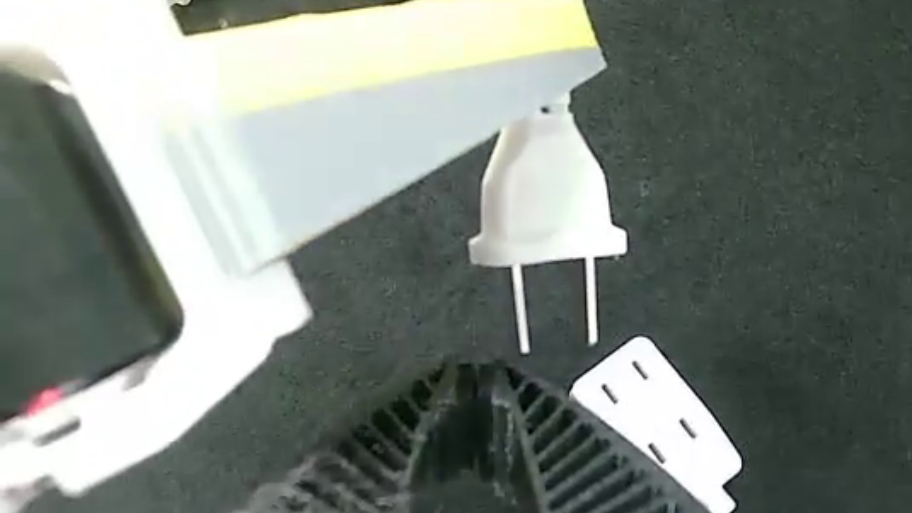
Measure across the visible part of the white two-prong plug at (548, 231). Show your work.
Real size: about 2.3 cm
Opposite edges: (476, 263), (609, 205)
Apparent size = sqrt((609 - 476)^2 + (263 - 205)^2) = 145 px
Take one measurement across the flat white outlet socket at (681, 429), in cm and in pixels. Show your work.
Real size: about 5.0 cm
Opposite edges: (601, 359), (735, 476)
Apparent size = sqrt((735 - 601)^2 + (476 - 359)^2) = 178 px
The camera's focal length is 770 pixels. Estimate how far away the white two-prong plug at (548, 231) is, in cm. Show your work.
Depth = focal length * real size / apparent size = 770 * 2.3 / 145 = 12.2 cm
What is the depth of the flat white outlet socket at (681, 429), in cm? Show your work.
Depth = focal length * real size / apparent size = 770 * 5.0 / 178 = 21.6 cm
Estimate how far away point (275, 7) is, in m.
0.32
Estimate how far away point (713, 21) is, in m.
0.32
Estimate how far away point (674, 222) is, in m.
0.28
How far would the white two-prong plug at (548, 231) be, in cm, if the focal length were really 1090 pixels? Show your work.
Depth = focal length * real size / apparent size = 1090 * 2.3 / 145 = 17.3 cm
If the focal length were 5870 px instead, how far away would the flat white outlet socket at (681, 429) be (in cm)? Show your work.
Depth = focal length * real size / apparent size = 5870 * 5.0 / 178 = 164.9 cm
